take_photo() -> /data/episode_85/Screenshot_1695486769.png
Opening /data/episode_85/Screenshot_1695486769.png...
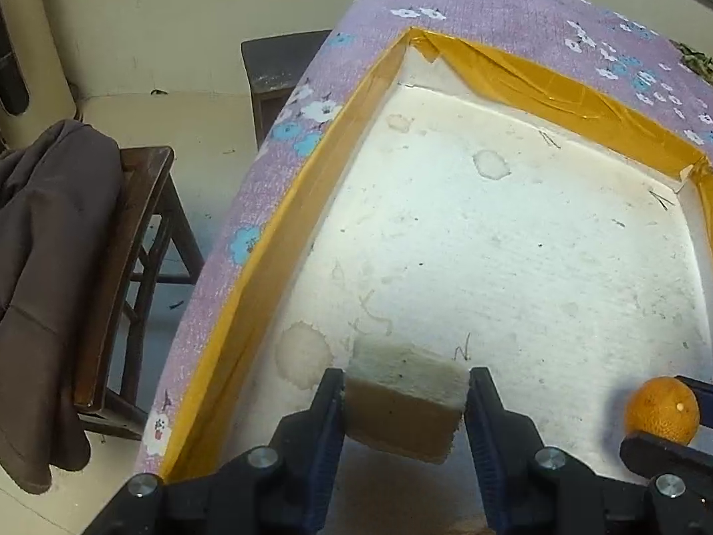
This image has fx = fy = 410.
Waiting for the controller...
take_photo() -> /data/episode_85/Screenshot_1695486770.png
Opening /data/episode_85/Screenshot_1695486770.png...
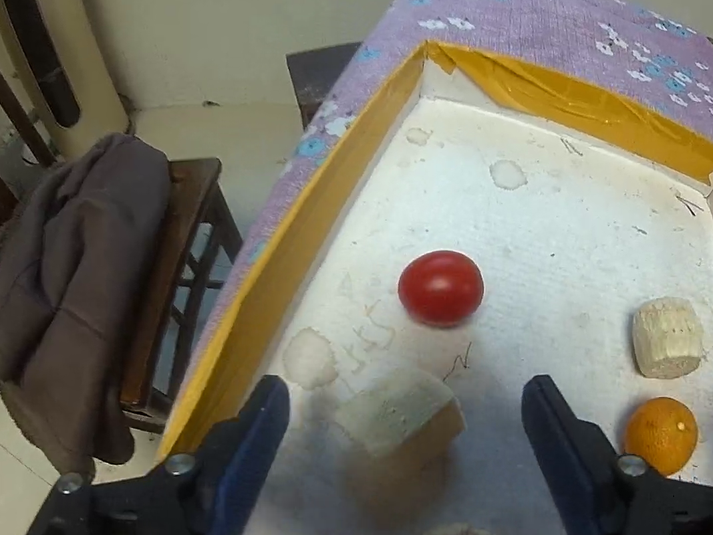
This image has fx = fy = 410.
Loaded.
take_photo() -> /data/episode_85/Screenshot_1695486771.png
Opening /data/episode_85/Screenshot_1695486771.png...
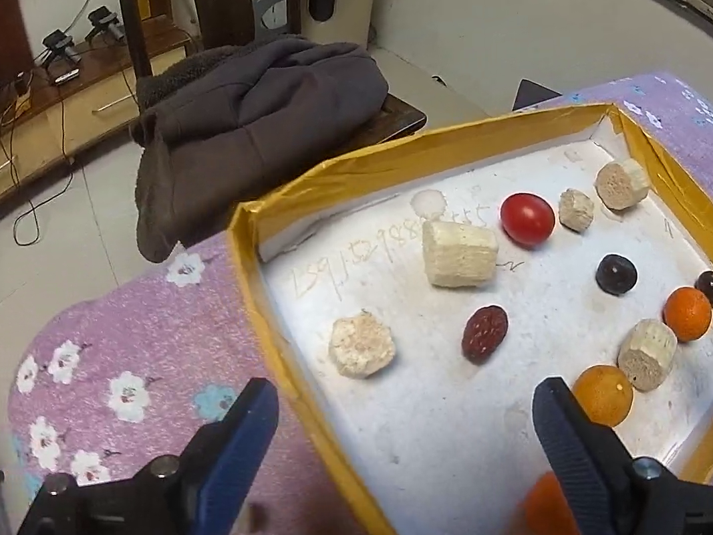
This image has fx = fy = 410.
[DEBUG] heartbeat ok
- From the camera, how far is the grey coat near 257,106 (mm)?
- about 591 millimetres
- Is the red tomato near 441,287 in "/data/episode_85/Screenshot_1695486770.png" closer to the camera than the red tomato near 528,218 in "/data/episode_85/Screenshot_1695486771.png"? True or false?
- true
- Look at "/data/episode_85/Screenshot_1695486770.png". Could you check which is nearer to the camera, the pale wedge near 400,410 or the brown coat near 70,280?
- the pale wedge
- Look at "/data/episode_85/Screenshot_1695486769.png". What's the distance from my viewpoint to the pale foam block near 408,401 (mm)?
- about 101 millimetres
